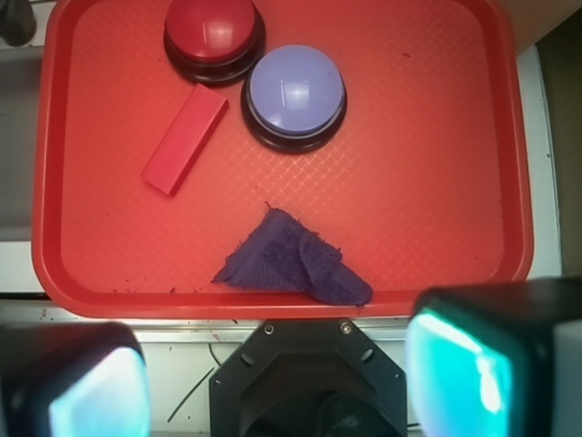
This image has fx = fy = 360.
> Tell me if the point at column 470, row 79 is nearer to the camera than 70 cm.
yes
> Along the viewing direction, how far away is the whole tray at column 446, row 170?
32.0 cm
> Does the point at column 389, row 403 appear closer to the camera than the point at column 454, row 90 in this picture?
yes
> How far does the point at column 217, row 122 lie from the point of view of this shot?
30.7 cm
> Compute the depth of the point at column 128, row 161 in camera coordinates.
30.7 cm
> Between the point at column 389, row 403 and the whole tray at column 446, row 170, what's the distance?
20.1 cm
